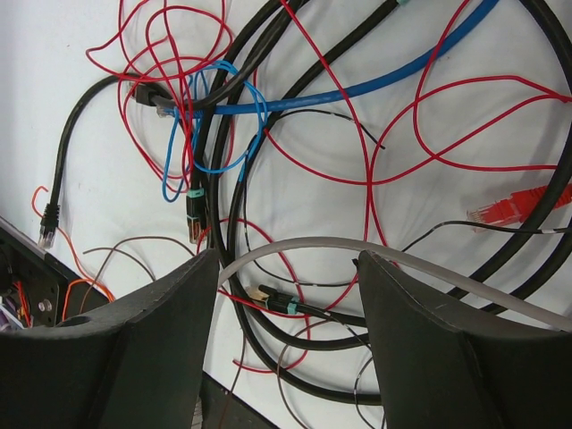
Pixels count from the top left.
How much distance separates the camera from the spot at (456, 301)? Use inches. 3.5
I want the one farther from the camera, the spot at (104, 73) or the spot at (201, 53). spot at (104, 73)
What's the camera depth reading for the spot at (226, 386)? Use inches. 11.7
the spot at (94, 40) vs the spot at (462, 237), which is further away spot at (94, 40)
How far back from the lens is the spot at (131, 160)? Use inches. 11.7
